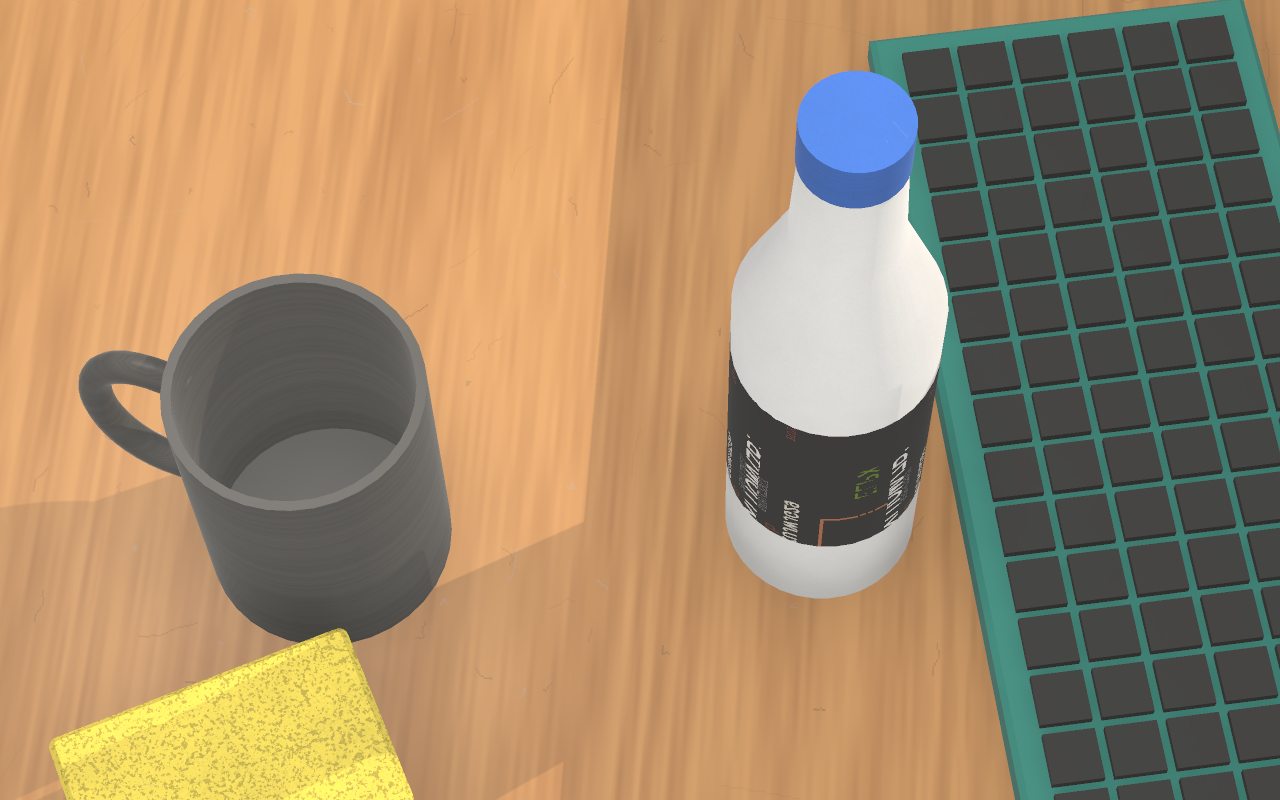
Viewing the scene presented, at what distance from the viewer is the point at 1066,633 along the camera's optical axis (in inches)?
34.94

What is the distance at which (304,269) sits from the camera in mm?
969

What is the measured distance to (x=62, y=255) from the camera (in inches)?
38.28

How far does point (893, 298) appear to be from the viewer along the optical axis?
30.30 inches

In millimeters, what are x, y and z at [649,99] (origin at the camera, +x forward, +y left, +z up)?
(997, -3, 103)

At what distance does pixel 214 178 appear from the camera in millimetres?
985

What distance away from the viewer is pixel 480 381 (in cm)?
94.9

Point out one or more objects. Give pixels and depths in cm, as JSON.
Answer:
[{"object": "bottle", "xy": [835, 353], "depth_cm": 77.8}]

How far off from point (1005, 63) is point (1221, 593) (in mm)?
202

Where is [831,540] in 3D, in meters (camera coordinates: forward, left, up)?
(0.872, -0.058, -0.042)

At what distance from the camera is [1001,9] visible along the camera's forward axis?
3.320ft

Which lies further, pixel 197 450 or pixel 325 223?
pixel 325 223

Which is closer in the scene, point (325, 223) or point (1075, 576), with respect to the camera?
point (1075, 576)

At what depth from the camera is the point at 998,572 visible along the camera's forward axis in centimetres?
90.0

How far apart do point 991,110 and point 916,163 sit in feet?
0.105

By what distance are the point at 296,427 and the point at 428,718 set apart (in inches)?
4.19

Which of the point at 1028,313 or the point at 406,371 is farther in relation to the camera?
the point at 1028,313

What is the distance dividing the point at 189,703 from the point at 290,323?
0.384 ft
